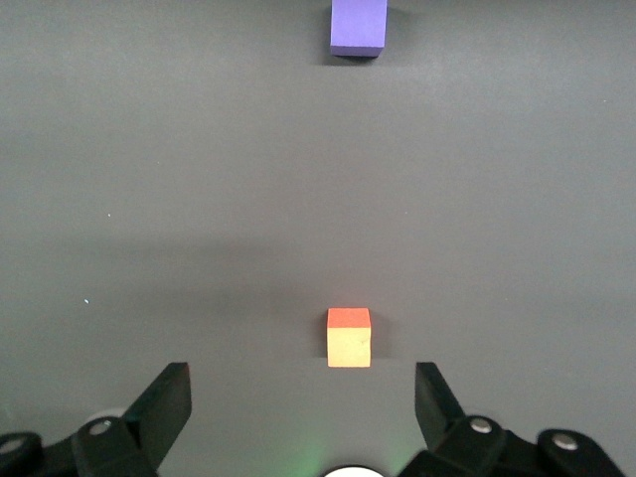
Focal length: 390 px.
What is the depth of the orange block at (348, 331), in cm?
54.9
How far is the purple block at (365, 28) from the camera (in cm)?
43.3
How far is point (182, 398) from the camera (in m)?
0.146
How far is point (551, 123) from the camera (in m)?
0.496
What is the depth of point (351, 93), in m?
0.499
